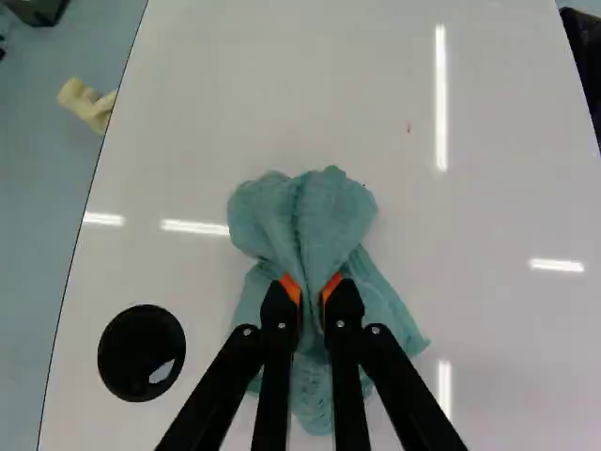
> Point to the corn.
no corn in view
> Give the pixel coordinates of the towel.
324,217
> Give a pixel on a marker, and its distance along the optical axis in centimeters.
not found
> Where in the image do you see the round black grommet, and how far from the camera (in centimeters)?
142,353, 21.5 cm
